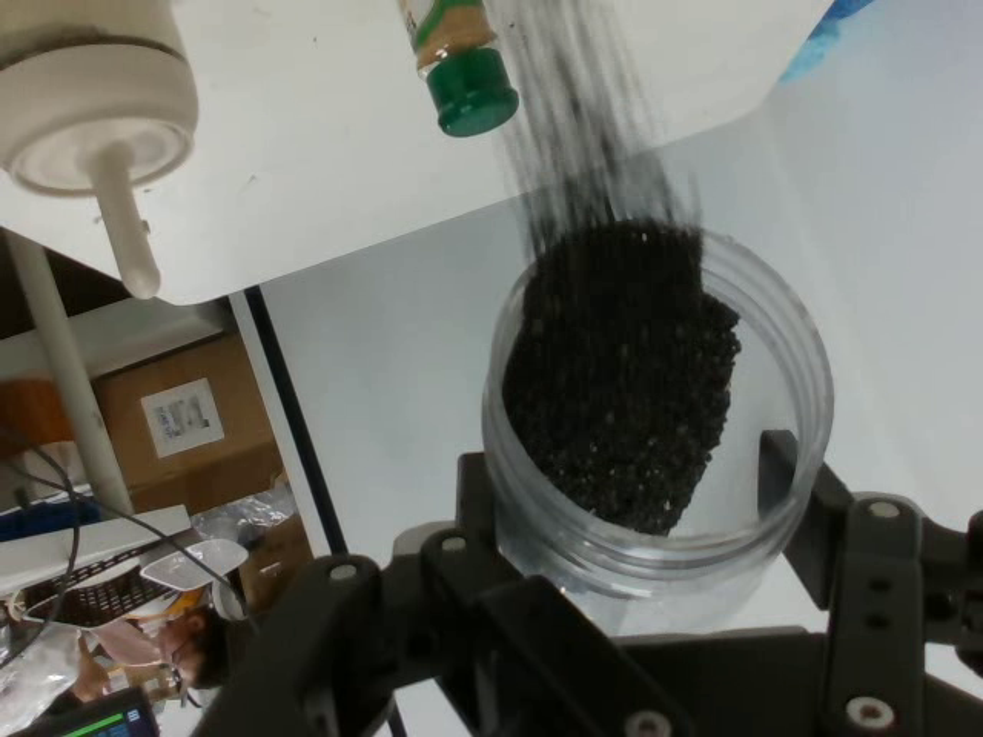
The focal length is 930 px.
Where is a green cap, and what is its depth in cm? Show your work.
Location: (476, 99)
Endpoints: (460, 54), (486, 131)
Apparent span = √((486 - 460)² + (131 - 54)²) = 81 px
Physical span ≈ 3.4 cm
Depth = focal length · physical span / apparent span = 930 · 3.4 / 81 = 39.0 cm
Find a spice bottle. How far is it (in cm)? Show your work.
Location: (452, 37)
Endpoints: (421, 74), (493, 47)
Apparent span = √((493 - 421)² + (74 - 47)²) = 77 px
Physical span ≈ 3.2 cm
Depth = focal length · physical span / apparent span = 930 · 3.2 / 77 = 38.6 cm
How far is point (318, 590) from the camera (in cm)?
13.1
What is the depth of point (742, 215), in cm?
107.5
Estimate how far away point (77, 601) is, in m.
1.886
